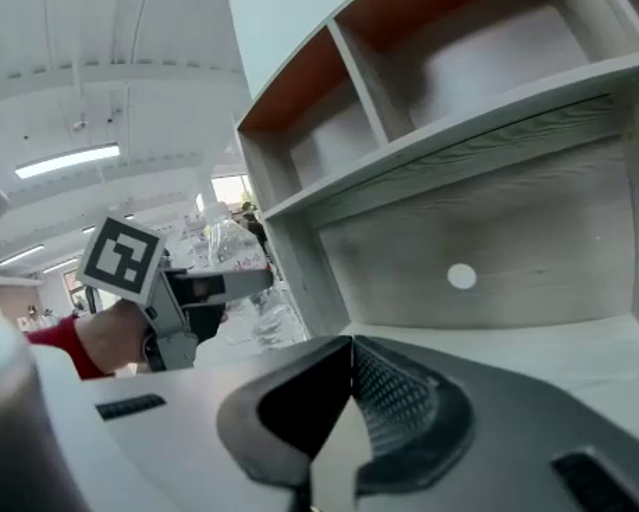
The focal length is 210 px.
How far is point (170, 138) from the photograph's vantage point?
2.479 metres

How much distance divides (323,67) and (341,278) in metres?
0.461

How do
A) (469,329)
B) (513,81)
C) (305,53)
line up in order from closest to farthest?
1. (513,81)
2. (305,53)
3. (469,329)

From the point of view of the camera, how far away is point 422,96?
0.250 metres

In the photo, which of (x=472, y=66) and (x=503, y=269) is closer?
(x=472, y=66)

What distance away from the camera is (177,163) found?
3.072 m

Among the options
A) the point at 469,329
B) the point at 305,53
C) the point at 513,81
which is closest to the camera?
the point at 513,81

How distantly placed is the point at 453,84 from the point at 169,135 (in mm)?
3487

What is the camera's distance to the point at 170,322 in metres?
0.181

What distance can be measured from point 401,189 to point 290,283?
0.970 ft

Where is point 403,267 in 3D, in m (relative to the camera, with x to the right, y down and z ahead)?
(0.166, 0.026, 0.400)

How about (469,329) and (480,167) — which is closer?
(480,167)

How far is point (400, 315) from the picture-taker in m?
0.448

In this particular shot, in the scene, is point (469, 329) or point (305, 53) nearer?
point (305, 53)

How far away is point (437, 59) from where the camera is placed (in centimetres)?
20.6

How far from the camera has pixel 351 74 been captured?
0.196 metres

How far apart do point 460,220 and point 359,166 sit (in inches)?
7.56

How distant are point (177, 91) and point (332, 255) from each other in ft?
8.549

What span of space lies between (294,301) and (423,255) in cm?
28.5

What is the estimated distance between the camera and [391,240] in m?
0.393

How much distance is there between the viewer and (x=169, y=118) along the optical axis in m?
2.066

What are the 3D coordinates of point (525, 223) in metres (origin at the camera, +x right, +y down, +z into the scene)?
(0.297, -0.041, 0.217)

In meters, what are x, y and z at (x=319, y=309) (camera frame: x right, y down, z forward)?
(-0.001, 0.128, 0.501)
